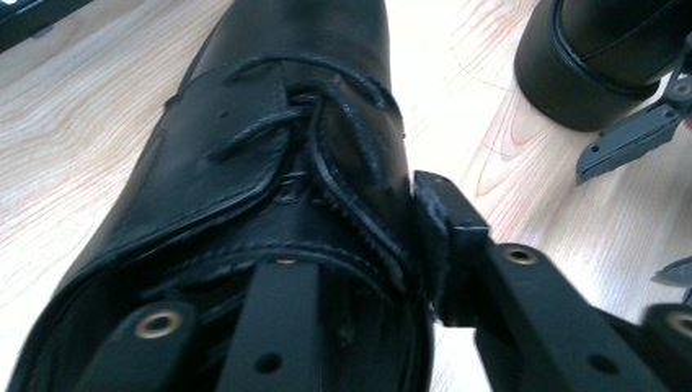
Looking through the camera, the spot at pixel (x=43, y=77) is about 17.2 cm away.
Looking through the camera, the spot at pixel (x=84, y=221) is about 15.4 cm away.
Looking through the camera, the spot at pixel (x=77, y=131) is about 16.6 cm away.
